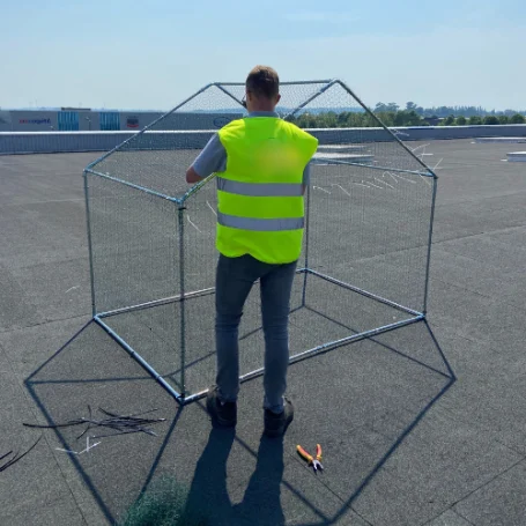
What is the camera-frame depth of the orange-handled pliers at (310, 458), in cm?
364.3
